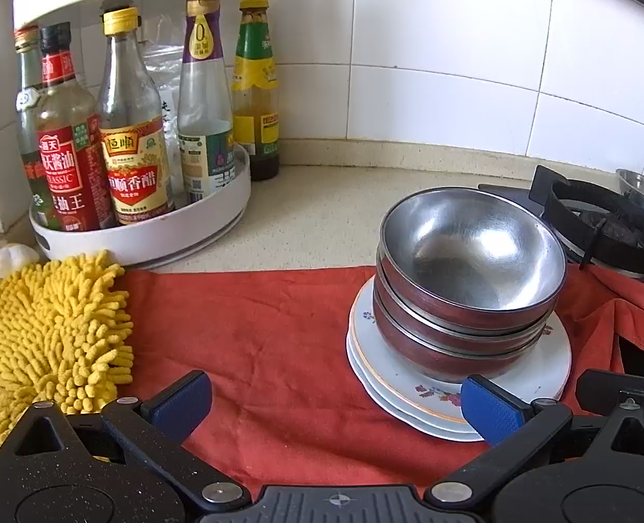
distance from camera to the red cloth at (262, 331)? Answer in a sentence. It's 11.8 inches away.
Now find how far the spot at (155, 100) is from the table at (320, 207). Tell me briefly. Just about 8.8 inches.
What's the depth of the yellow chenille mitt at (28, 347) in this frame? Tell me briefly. Depth: 10.0 inches.
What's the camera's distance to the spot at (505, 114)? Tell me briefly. 19.2 inches or so.
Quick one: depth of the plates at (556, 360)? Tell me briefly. 9.4 inches from the camera.
